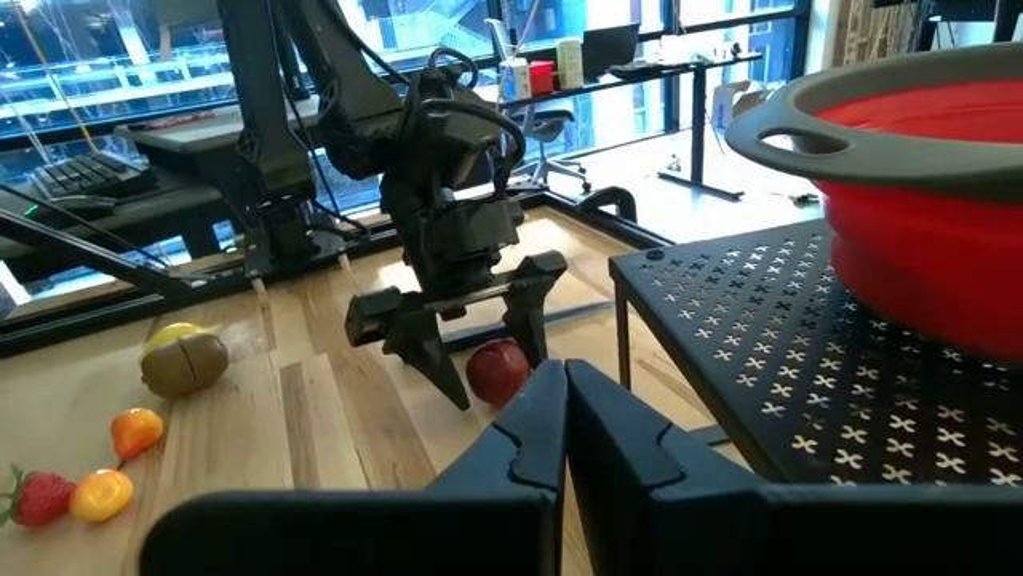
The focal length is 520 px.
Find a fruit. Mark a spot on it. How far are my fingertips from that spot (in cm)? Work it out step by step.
Where the fingertips would meet: at (572, 376), depth ≈ 10.9 cm
Fruit: at (101, 496), depth ≈ 33.1 cm
Ahead = object depth - fingertip depth = 33.1 - 10.9 = 22.2 cm
Right of the fingertips ≈ -28.3 cm
Down from the fingertips ≈ 11.6 cm
Total distance = √(ahead² + right² + down²) = √(22.2² + (-28.3)² + 11.6²) = 37.8 cm
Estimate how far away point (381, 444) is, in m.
0.374
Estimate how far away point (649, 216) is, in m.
3.152
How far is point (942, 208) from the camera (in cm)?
13.8
